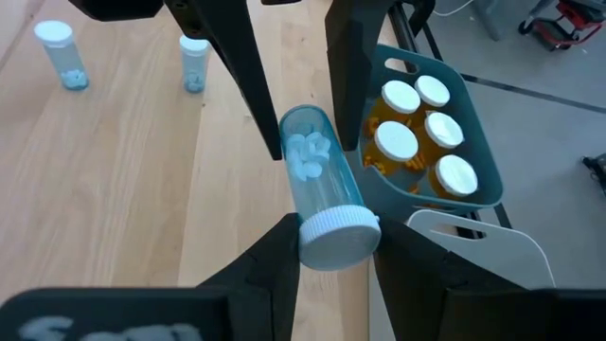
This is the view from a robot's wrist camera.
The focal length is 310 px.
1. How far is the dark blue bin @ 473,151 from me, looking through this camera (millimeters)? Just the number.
331
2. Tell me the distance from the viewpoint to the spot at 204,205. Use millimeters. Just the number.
287
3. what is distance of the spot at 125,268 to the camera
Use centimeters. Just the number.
24.2
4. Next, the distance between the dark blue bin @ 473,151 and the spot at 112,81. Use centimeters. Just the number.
39.5
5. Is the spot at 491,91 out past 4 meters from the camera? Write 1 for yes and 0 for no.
0
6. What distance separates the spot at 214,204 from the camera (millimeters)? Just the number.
290
